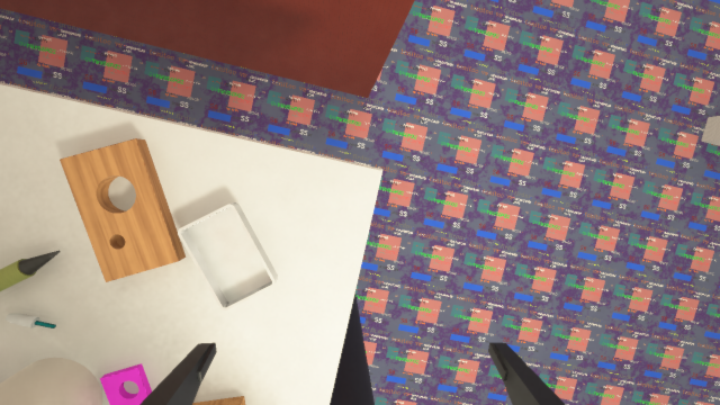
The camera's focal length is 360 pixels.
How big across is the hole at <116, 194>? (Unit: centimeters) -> 3.4
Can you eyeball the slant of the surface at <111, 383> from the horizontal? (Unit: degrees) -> 1
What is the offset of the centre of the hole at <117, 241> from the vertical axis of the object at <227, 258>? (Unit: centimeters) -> 9.9
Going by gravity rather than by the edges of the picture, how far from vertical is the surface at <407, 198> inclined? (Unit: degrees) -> 90
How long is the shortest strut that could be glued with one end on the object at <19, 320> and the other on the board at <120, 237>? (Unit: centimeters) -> 7.2
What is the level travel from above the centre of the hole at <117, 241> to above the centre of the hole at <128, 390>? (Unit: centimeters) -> 14.9
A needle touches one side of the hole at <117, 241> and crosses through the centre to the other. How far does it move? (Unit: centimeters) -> 1.4
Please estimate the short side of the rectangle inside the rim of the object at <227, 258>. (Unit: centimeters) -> 5.3
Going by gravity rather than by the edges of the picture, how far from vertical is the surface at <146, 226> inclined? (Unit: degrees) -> 90
